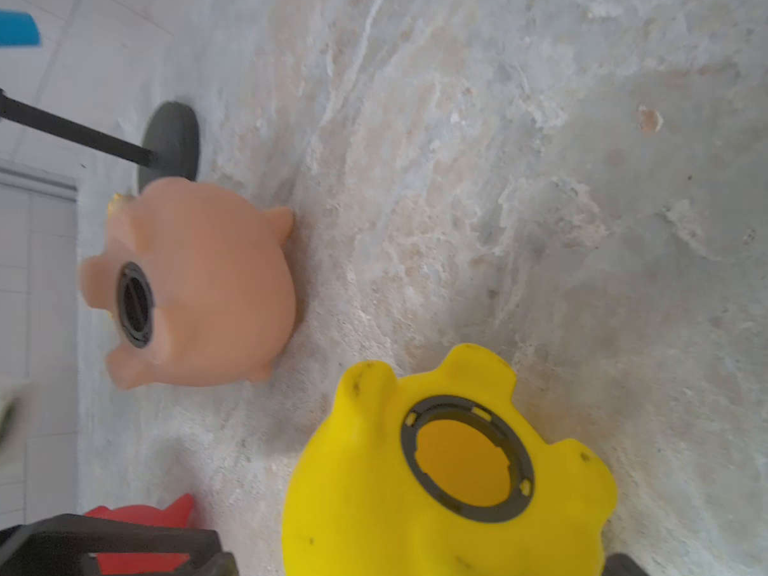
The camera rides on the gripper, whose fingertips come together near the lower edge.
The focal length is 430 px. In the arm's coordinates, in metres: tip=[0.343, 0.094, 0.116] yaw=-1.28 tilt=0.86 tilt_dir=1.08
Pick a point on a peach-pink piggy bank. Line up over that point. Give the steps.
Peach-pink piggy bank: pixel (190, 280)
Spot straight below the gripper: (421, 572)
Offset right in the image ≈ -0.170 m
Offset up in the image ≈ 0.085 m
Image right, in the arm's axes = (cos(yaw), sin(yaw)) = (cos(-1.28), sin(-1.28)) = (0.287, -0.958)
Image up, in the arm's axes = (-sin(yaw), cos(yaw)) = (0.958, 0.287)
Move = offset right × image right + offset up × image up = -0.170 × (0.287, -0.958) + 0.085 × (0.958, 0.287) = (0.033, 0.187) m
Target = tip + move = (0.343, 0.094) + (0.033, 0.187) = (0.376, 0.281) m
Length of the move = √(0.033² + 0.187²) = 0.190 m
Lined up to begin with (within 0.02 m)? 0.190 ≥ 0.02, so no
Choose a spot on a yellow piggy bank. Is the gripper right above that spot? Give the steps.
Yellow piggy bank: pixel (393, 552)
Spot straight below the gripper: (421, 572)
Offset right in the image ≈ -0.008 m
Offset up in the image ≈ 0.002 m
Image right, in the arm's axes = (cos(yaw), sin(yaw)) = (cos(-1.28), sin(-1.28)) = (0.287, -0.958)
Image up, in the arm's axes = (-sin(yaw), cos(yaw)) = (0.958, 0.287)
Move = offset right × image right + offset up × image up = -0.008 × (0.287, -0.958) + 0.002 × (0.958, 0.287) = (0.000, 0.008) m
Target = tip + move = (0.343, 0.094) + (0.000, 0.008) = (0.343, 0.102) m
Length of the move = √(0.000² + 0.008²) = 0.008 m
Lined up (within 0.02 m)? 0.008 < 0.02, so yes
